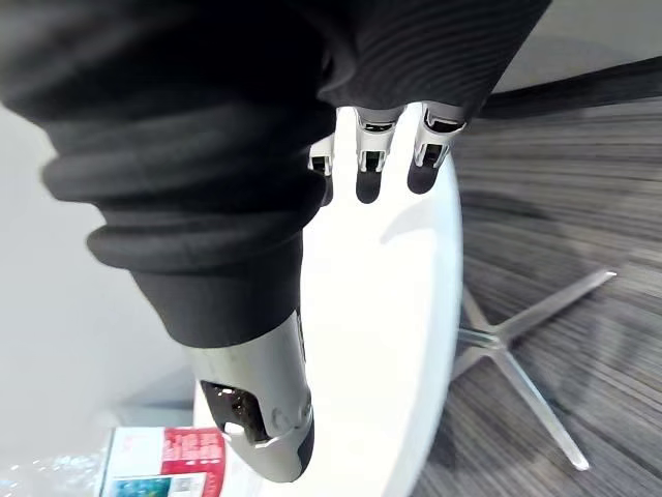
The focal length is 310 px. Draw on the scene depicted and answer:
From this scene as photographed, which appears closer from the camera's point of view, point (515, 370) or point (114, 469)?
point (114, 469)

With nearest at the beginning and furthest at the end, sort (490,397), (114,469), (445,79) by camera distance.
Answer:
(445,79) < (114,469) < (490,397)

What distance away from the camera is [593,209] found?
21.61 inches

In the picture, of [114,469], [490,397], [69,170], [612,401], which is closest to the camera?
[69,170]

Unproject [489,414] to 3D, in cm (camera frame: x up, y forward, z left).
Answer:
(-30.0, 60.7, -32.3)

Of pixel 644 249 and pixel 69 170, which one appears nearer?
pixel 69 170

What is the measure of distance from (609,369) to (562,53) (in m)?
0.48

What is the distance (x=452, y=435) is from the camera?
0.66m

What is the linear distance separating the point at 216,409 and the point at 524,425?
667 mm

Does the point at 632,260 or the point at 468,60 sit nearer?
the point at 468,60

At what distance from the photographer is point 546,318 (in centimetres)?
56.8

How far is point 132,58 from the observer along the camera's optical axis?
0.04m

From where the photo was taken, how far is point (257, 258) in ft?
0.18

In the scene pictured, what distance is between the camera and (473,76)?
0.07 meters

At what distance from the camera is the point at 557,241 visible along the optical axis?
58.6 cm

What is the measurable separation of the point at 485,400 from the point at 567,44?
0.61m

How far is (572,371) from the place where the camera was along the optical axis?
517 millimetres

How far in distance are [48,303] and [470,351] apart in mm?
936

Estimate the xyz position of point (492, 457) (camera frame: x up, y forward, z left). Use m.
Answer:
(-0.369, 0.584, -0.317)

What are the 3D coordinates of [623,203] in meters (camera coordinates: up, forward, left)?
(0.092, 0.514, -0.496)

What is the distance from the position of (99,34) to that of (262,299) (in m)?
0.04

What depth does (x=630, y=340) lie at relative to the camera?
0.47m

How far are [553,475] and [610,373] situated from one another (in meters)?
0.19
